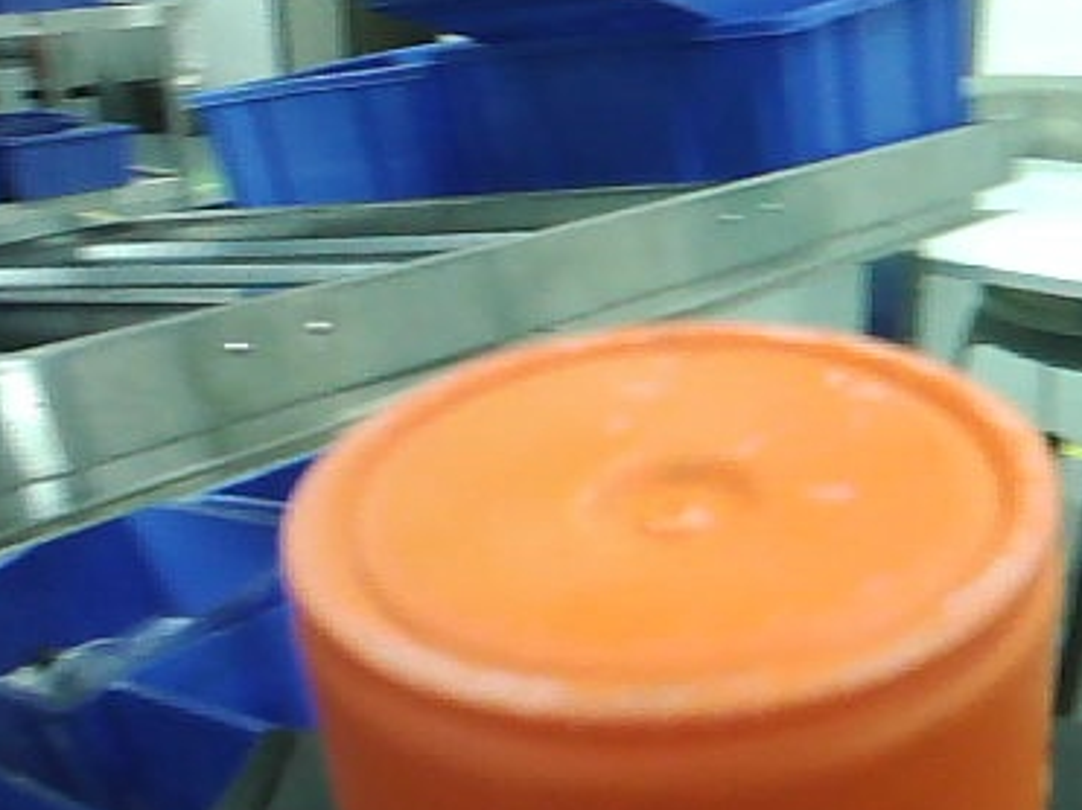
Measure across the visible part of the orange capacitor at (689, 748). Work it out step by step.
Physical span ≈ 4.0 cm
Endpoints: (328, 748), (1048, 748)
Span in pixels = 1048 − 328 = 720 px
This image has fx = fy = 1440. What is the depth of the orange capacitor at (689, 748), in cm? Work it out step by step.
Distance from the camera = focal length × physical span ÷ span in pixels = 1440 × 4.0 ÷ 720 = 8.0 cm
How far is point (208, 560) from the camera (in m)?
2.24
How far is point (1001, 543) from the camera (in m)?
0.08
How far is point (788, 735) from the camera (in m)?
0.07
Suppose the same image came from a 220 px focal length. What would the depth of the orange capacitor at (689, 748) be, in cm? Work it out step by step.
Distance from the camera = focal length × physical span ÷ span in pixels = 220 × 4.0 ÷ 720 = 1.2 cm
